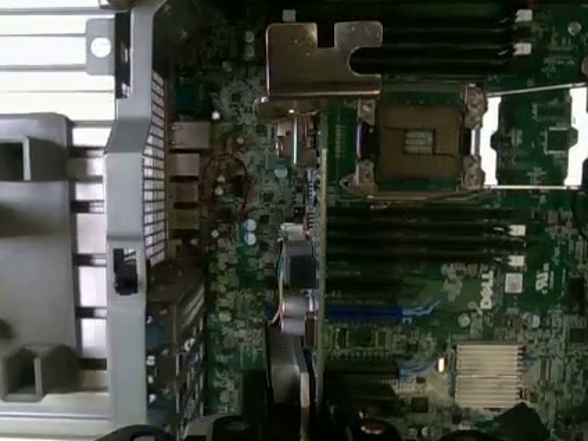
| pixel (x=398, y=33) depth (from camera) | 368 millimeters. |
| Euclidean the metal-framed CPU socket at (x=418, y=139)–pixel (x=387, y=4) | 90 millimeters. |
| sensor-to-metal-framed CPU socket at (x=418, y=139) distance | 371 millimeters. |
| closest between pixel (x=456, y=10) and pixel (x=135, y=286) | Pixel (x=135, y=286). |
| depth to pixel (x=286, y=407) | 135 millimeters. |
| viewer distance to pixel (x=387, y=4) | 367 millimeters. |
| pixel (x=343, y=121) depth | 370 millimeters. |
